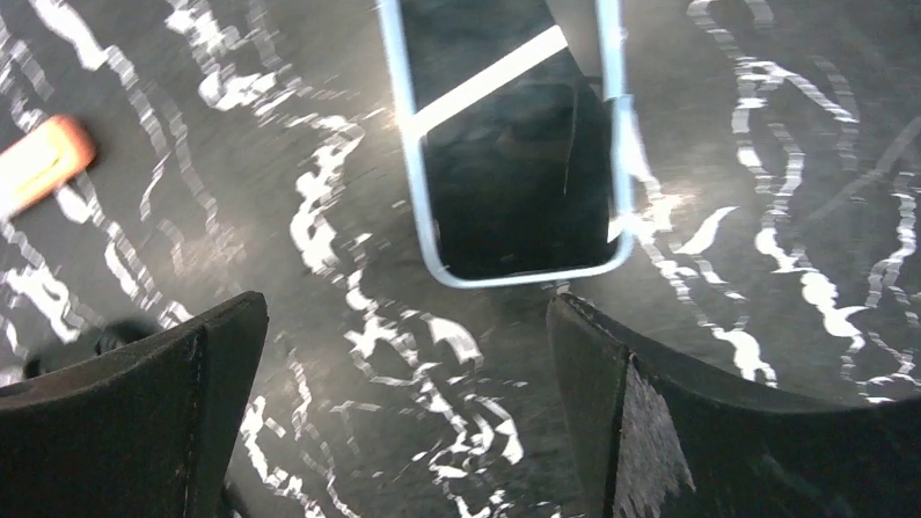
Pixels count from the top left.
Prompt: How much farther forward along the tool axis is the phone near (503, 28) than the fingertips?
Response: approximately 8.8 centimeters

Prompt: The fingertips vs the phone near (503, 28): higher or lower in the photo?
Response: lower

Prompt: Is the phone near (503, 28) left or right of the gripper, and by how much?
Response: right by 3.4 centimeters

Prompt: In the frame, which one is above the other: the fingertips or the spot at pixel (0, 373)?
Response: the fingertips

